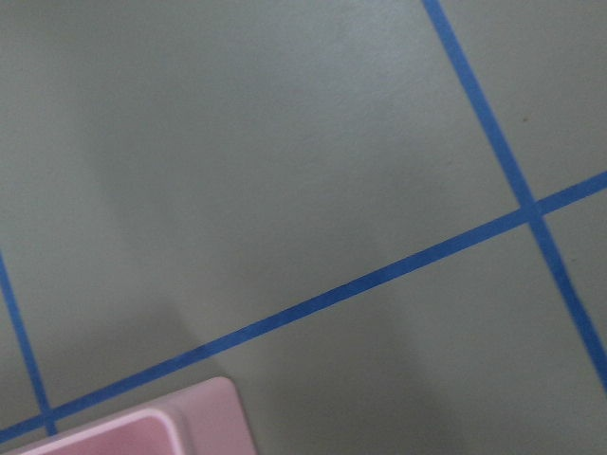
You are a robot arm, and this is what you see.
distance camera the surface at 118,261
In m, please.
0.340 meters.
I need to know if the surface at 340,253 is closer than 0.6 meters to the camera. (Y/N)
Y.
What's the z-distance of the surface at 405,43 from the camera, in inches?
12.3 inches.
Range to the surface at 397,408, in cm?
29.5 centimeters.
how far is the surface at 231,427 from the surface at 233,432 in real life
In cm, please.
0.4 centimeters.
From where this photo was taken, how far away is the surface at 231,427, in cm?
30.0 centimeters.
